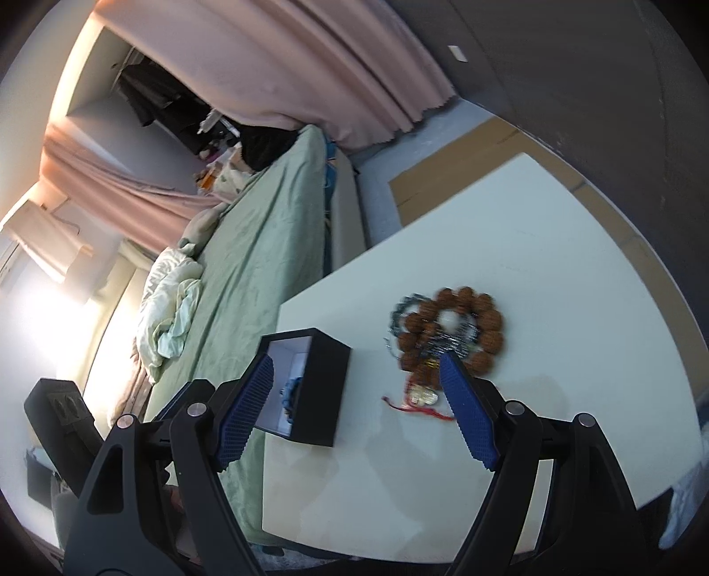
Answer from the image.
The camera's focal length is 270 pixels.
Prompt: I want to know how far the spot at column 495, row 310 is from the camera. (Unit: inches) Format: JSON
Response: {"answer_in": 8.3}

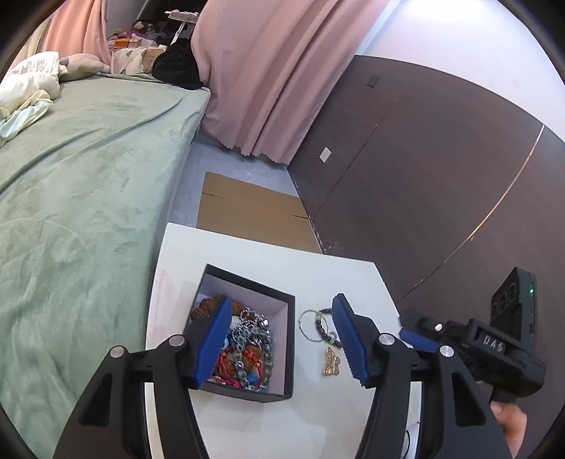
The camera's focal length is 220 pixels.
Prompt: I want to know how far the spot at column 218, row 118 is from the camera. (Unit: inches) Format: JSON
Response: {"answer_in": 54.2}

